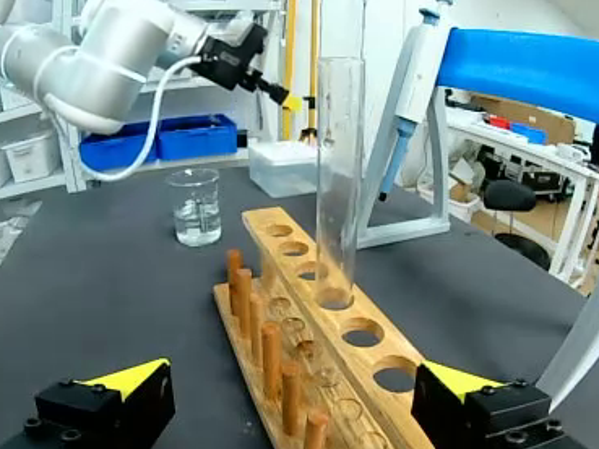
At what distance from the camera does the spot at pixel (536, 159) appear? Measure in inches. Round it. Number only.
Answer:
57
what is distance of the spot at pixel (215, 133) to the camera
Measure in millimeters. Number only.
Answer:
1683
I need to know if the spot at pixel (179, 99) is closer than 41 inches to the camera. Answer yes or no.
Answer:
No.
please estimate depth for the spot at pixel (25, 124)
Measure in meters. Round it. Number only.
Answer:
1.62
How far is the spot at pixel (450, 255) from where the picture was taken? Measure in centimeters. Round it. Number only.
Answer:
40
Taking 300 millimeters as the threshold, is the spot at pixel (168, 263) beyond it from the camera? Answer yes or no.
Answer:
Yes.
